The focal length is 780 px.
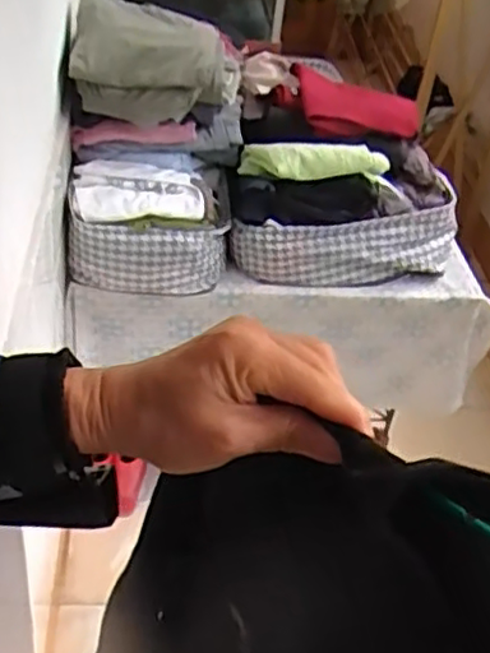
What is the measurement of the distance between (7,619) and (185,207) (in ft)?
2.46

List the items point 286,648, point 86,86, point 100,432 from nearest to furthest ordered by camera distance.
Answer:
point 100,432 < point 286,648 < point 86,86

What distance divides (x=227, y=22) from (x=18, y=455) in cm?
245.6

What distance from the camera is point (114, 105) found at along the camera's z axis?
133.3 centimetres

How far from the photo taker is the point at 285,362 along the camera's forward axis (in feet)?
1.24

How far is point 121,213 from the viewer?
4.428ft

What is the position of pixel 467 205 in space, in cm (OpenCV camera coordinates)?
(76.7, -41.8, 273.7)

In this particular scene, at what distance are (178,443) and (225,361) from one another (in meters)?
0.05

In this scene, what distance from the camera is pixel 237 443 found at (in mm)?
387

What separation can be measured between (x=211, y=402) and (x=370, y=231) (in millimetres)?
1160

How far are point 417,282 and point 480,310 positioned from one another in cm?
13.5

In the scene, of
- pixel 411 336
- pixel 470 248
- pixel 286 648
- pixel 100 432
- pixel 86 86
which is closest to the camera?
pixel 100 432

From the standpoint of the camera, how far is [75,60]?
1298 millimetres

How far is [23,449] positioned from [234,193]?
3.714 ft

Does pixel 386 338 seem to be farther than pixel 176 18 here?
Yes

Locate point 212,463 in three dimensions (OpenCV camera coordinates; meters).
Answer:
(-0.016, 0.068, 0.392)

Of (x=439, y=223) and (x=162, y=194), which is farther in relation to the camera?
(x=439, y=223)

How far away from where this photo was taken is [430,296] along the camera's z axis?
1581 mm

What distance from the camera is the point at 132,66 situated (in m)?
1.28

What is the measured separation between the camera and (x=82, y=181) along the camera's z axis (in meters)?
1.39

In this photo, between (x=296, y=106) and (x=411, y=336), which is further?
(x=411, y=336)

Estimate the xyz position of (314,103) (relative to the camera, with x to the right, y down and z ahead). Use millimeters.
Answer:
(129, -415, 1456)

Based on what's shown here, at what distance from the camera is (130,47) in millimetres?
1262
